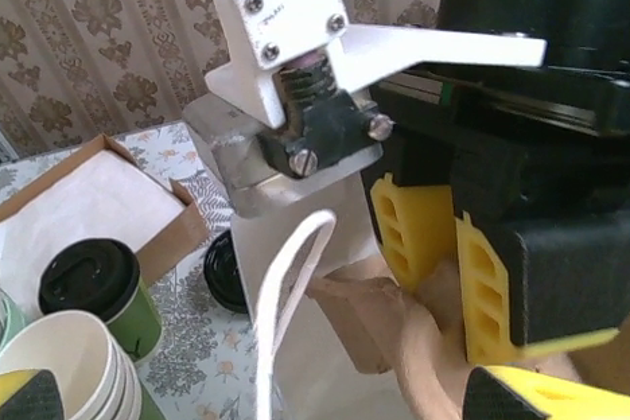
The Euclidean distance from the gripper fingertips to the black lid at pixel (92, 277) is 36.6 cm.
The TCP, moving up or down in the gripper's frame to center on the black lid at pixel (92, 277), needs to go 17.4 cm down.
